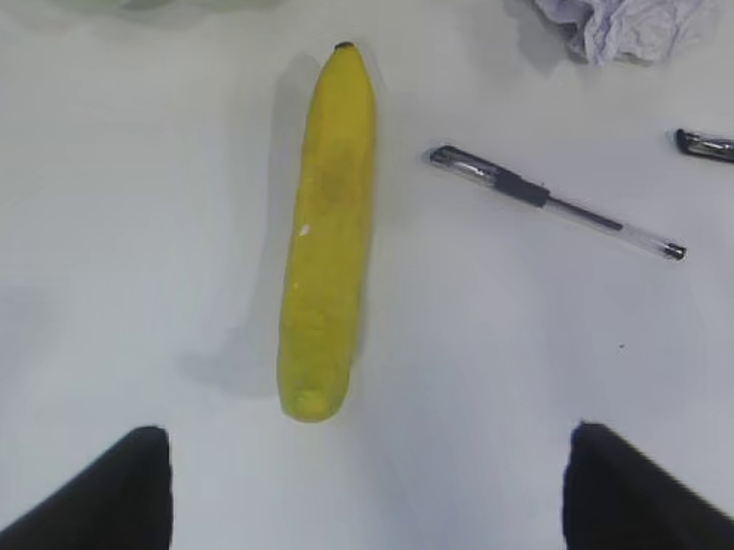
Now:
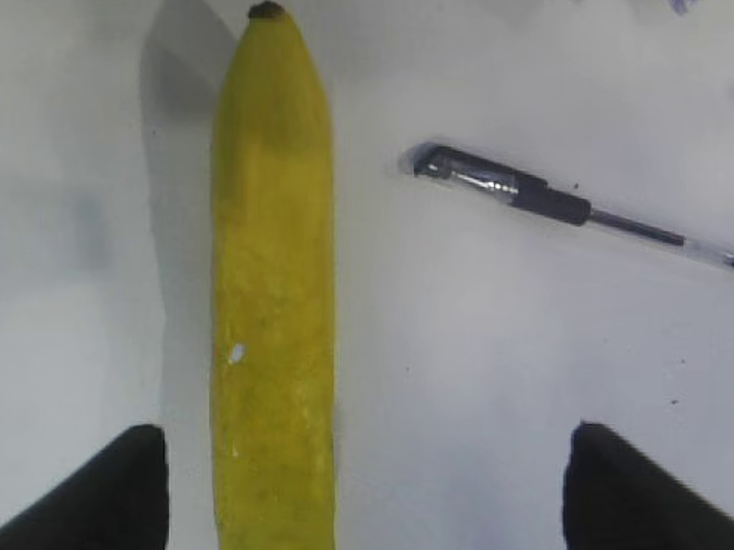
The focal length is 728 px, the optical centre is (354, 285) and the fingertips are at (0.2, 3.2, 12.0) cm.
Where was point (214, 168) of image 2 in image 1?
[305, 129]
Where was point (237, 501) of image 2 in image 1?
[293, 310]
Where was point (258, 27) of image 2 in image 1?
[338, 53]
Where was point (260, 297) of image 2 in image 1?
[322, 197]
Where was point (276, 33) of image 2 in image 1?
[347, 56]
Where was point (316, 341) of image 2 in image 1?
[355, 227]
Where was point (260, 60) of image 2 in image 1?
[337, 68]
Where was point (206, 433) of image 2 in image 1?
[281, 283]
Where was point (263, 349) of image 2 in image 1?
[321, 228]
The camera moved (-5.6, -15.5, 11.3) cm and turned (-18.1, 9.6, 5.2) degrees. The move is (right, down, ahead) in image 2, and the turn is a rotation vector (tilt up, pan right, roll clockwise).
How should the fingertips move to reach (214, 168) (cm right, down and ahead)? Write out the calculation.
Match in image 1: (305, 129)
Lens distortion: small
With the camera's turn undone = (305, 129) rotated by (18.1, -9.6, -5.2) degrees = (136, -136)
Disparity in y = -136 − 168 = -304 px
Pixels from centre = -136 − 285 = -421 px
Depth = (focal length × move down − pixels from centre × move ahead) ÷ disparity = (728 × (-15.5) − (-421) × 11.3) ÷ (-304) = (-11284 − (-4757.3)) ÷ (-304) = -6526.7 ÷ (-304) = 21.5 cm
Right of the camera = (x − centre x) × depth ÷ focal length = (214 − 354) × 21.5 ÷ 728 = -4.1 cm
Down from the camera = (y − centre y) × depth ÷ focal length = (168 − 285) × 21.5 ÷ 728 = -3.5 cm
From the fingertips = (right, down, depth) − fingertips = (-4.1, -3.5, 21.5) − (0.2, 3.2, 12.0) = (-4.3, -6.7, 9.5) cm
Between the fingers? no
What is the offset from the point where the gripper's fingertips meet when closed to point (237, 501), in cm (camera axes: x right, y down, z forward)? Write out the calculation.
Match in image 1: (293, 310)
Lens distortion: small
With the camera's turn undone = (293, 310) rotated by (18.1, -9.6, -5.2) degrees = (153, 83)
Disparity in y = 83 − 501 = -418 px
Pixels from centre = 83 − 285 = -202 px
Depth = (focal length × move down − pixels from centre × move ahead) ÷ disparity = (728 × (-15.5) − (-202) × 11.3) ÷ (-418) = (-11284 − (-2282.6)) ÷ (-418) = -9001.4 ÷ (-418) = 21.5 cm
Right of the camera = (x − centre x) × depth ÷ focal length = (237 − 354) × 21.5 ÷ 728 = -3.5 cm
Down from the camera = (y − centre y) × depth ÷ focal length = (501 − 285) × 21.5 ÷ 728 = 6.4 cm
From the fingertips = (right, down, depth) − fingertips = (-3.5, 6.4, 21.5) − (0.2, 3.2, 12.0) = (-3.7, 3.2, 9.5) cm
Between the fingers? no
